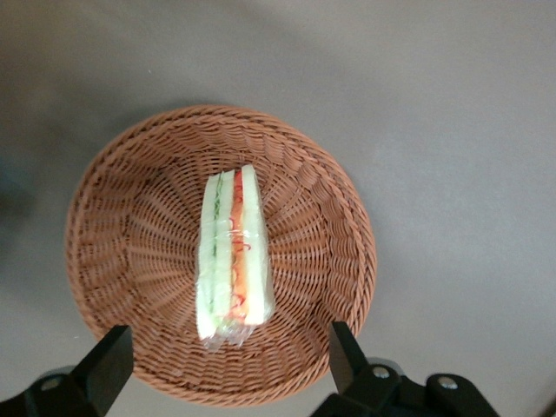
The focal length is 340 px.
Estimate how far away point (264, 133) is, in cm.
28.4
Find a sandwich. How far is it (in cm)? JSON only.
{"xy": [230, 254], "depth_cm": 26.2}
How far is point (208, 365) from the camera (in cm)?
36.0
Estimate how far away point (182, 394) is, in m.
0.339
